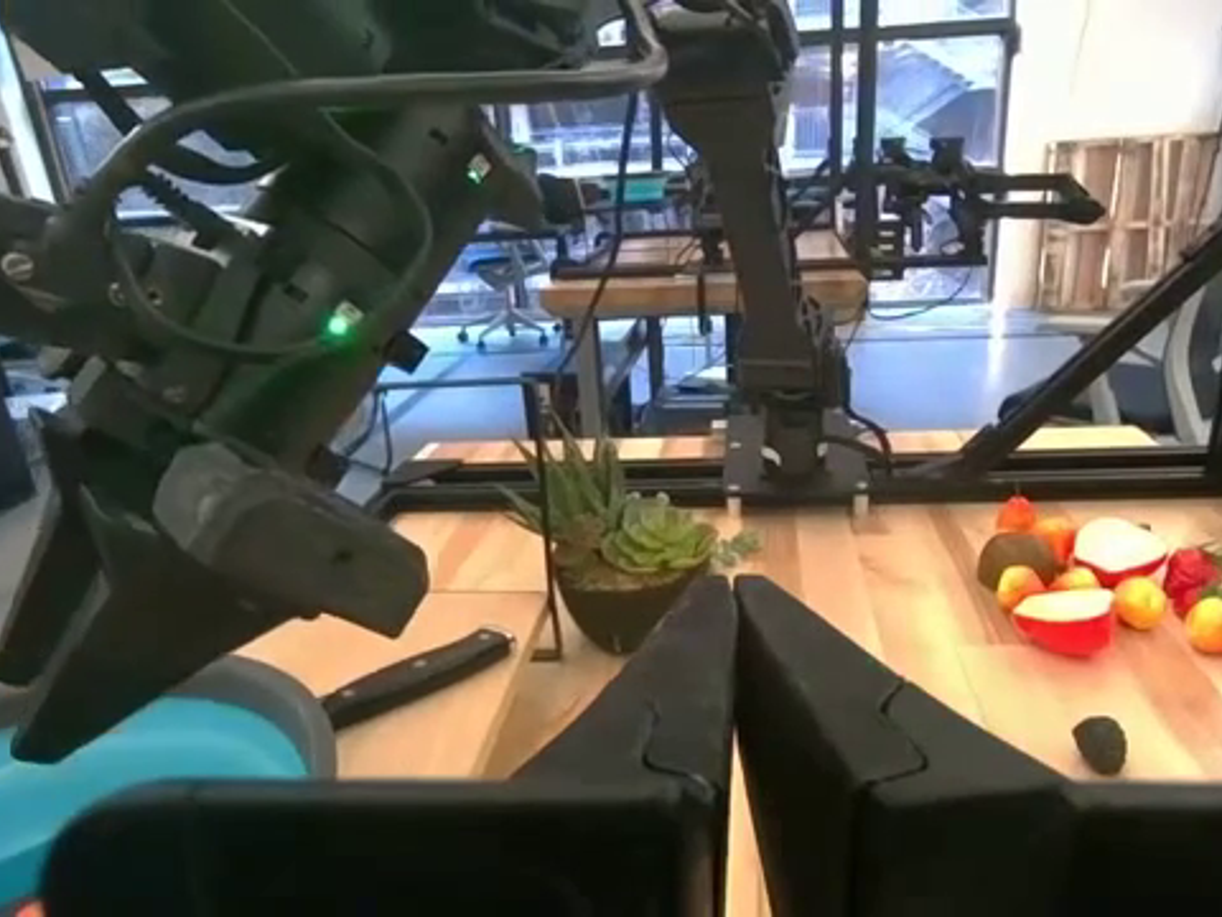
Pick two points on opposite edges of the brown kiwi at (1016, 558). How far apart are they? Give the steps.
True span ≈ 4.8 cm
Endpoints: (979, 564), (1052, 554)
Span in pixels = sqrt((1052 - 979)^2 + (564 - 554)^2) = 74 px
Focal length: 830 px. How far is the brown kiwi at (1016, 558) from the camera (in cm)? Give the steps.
Distance from the camera = focal length * true span / span in pixels = 830 * 4.8 / 74 = 53.8 cm
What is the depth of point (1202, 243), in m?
0.618
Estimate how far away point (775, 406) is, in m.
0.701
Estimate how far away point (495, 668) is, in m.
0.436
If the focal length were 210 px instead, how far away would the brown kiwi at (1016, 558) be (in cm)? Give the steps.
Distance from the camera = focal length * true span / span in pixels = 210 * 4.8 / 74 = 13.6 cm
